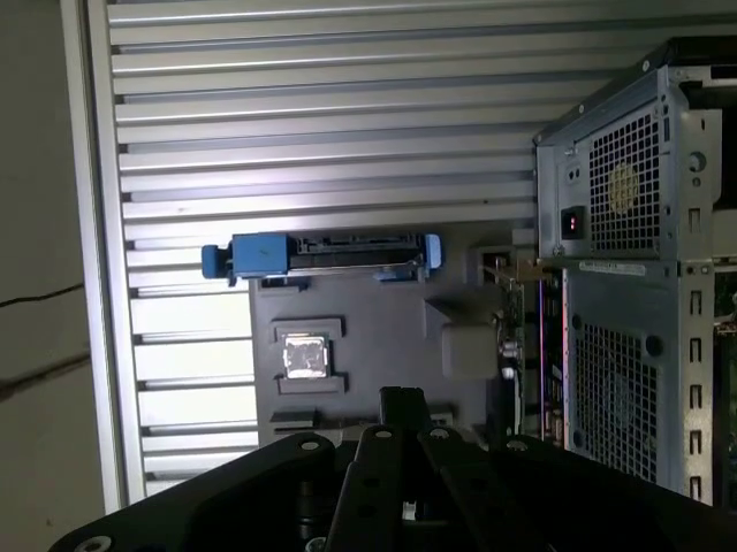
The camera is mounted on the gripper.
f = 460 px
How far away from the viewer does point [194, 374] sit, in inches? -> 14.9in
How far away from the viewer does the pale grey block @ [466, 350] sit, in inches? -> 9.3in
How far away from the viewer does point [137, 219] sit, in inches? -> 14.7in
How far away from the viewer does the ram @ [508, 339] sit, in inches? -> 12.1in
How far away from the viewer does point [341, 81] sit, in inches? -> 14.5in
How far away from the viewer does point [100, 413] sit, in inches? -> 14.9in
